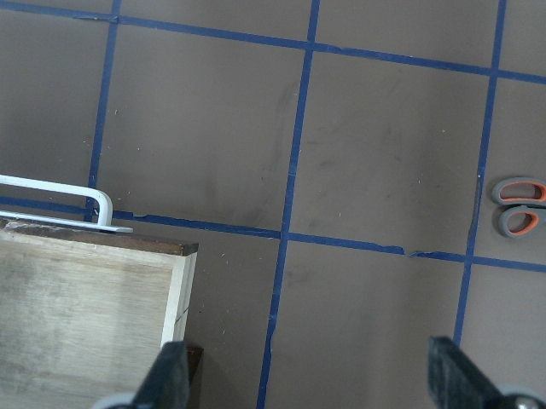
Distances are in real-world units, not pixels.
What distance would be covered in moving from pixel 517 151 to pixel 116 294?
19.87 inches

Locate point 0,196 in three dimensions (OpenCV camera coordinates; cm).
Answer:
(-34.0, -1.2, 49.0)

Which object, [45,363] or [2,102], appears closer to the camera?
[45,363]

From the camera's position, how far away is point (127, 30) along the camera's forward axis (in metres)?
0.486

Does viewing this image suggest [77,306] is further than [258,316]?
No

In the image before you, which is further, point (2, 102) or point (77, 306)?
point (2, 102)

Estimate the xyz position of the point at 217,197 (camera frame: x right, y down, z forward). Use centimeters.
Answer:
(-7.0, -1.1, 49.8)

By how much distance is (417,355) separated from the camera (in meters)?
0.514

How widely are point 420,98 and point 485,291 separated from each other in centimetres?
26.4

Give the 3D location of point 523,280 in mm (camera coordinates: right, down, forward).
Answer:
(325, 98, 514)

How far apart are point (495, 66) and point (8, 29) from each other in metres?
0.609

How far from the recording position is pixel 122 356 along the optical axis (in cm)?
37.3

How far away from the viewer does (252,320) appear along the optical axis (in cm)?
50.6

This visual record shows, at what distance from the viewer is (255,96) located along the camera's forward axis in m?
0.494

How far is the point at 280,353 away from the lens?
50.8 centimetres

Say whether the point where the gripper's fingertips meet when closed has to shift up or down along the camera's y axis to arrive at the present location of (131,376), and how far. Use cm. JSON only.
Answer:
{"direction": "down", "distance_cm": 10.3}

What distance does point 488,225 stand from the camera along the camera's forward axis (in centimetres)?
51.0

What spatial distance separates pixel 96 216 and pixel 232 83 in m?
0.237

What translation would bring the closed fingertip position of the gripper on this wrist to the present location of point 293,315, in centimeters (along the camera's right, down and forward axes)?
(1.2, 8.3, 34.6)

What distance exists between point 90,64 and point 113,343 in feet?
1.096

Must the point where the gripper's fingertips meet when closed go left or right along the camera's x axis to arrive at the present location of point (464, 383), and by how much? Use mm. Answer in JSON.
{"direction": "right", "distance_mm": 44}

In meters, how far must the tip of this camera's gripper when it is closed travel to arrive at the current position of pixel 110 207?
0.256

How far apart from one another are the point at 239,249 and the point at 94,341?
0.194m

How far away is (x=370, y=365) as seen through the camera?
0.512 metres

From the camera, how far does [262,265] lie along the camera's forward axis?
503 millimetres
